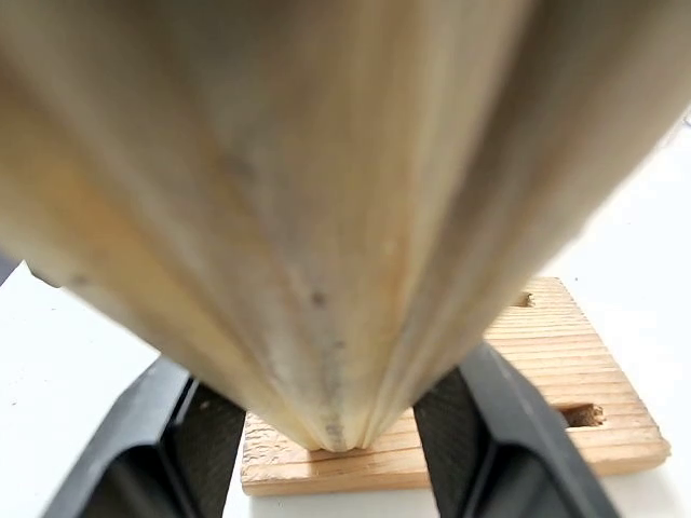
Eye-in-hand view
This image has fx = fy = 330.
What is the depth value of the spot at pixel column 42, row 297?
27.0 cm
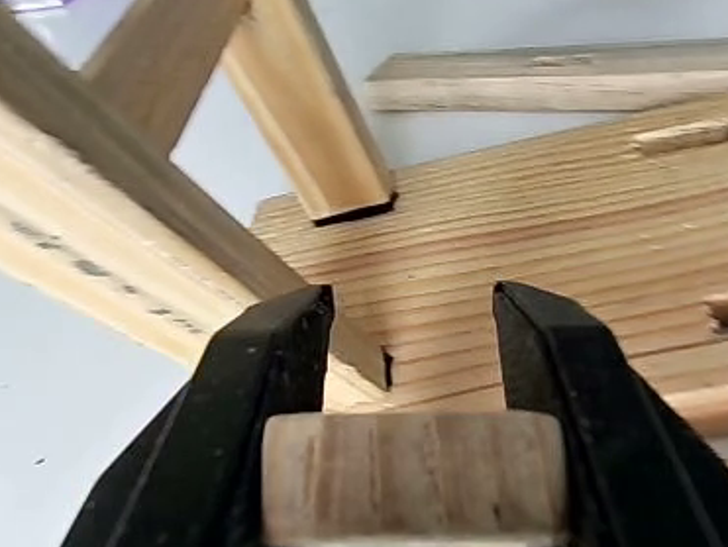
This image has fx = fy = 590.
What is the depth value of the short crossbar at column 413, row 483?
6.1 cm
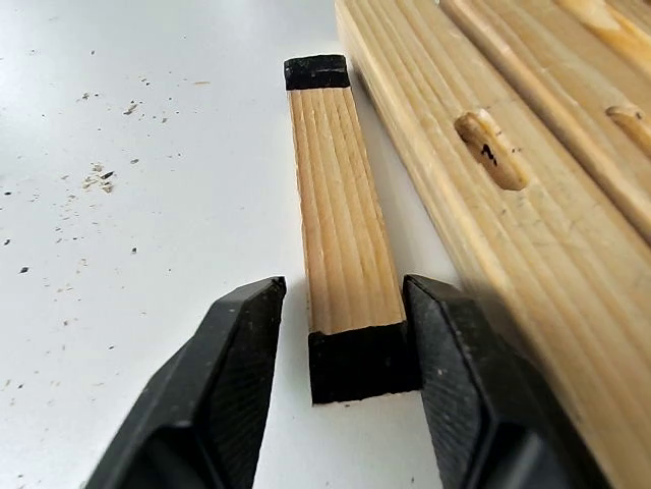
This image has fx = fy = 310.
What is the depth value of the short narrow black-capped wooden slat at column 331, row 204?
10.5 cm
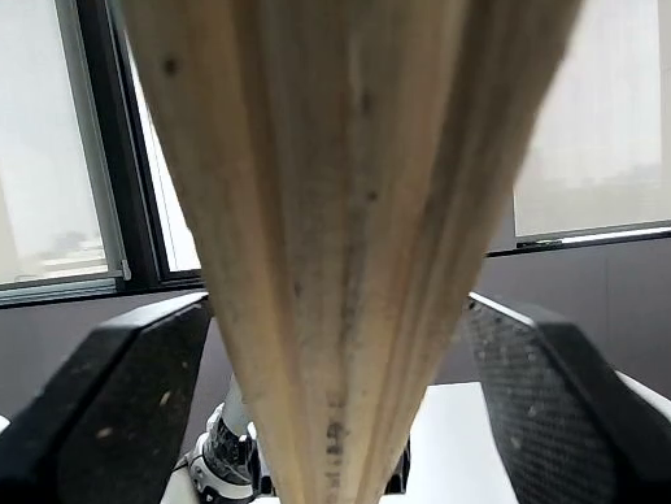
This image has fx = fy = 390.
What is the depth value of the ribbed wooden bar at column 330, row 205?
5.1 cm
